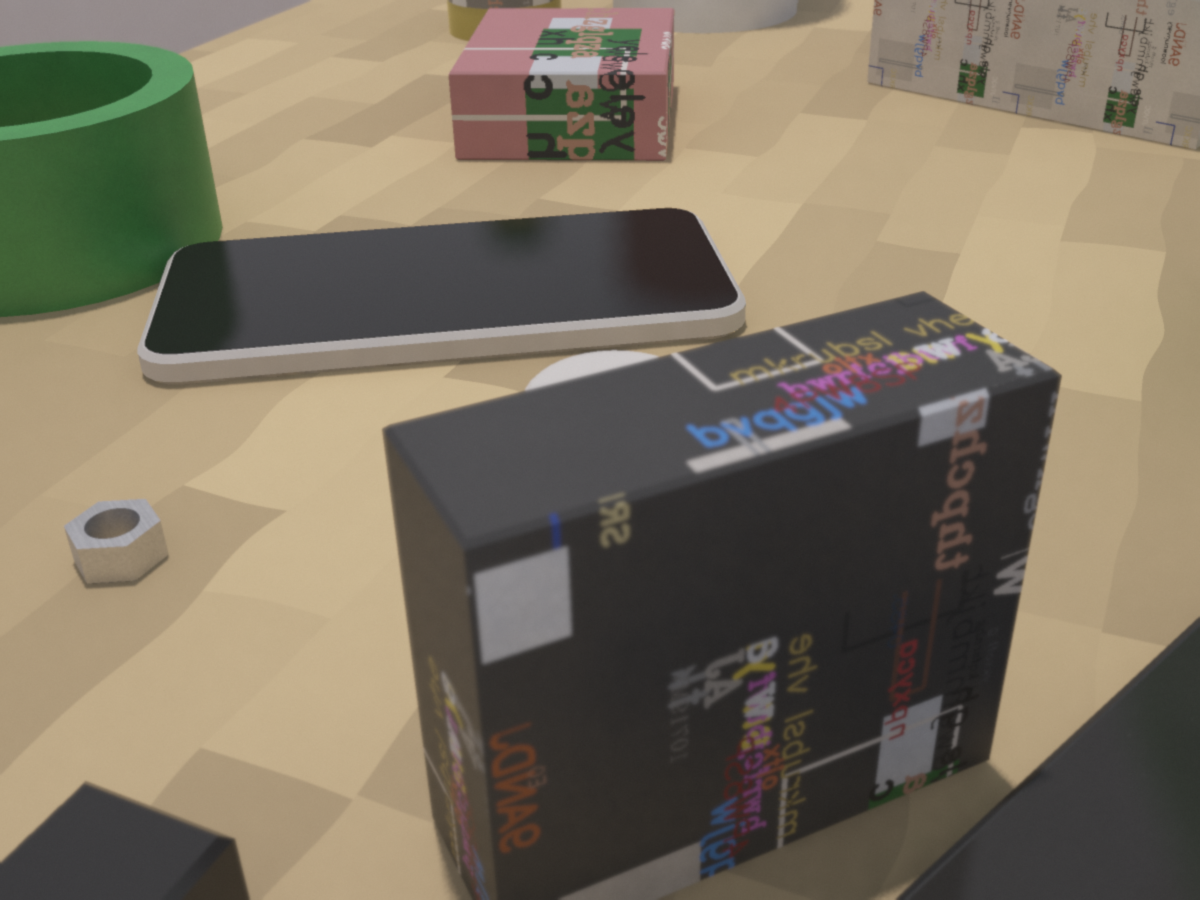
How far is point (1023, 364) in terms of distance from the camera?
16.9 centimetres

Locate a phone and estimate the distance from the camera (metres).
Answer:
(437, 295), 0.338 metres

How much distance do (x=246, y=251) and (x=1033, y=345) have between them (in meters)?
0.213

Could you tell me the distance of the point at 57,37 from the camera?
8.952 feet

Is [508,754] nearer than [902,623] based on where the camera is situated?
Yes

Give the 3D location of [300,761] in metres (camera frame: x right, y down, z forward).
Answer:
(-0.048, 0.050, 0.209)

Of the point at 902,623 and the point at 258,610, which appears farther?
the point at 258,610

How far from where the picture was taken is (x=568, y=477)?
14.9 centimetres

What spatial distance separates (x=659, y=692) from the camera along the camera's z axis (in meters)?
0.163

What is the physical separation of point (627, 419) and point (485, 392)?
154 mm

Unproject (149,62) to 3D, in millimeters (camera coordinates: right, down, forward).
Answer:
(-134, -115, 387)

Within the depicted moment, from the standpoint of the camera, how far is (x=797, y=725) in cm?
17.9

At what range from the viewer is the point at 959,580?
0.589 ft

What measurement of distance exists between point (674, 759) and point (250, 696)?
0.087m

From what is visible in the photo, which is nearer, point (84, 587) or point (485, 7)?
point (84, 587)

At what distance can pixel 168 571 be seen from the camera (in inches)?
9.96

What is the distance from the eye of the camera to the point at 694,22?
1.917ft

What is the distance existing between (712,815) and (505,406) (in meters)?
0.065
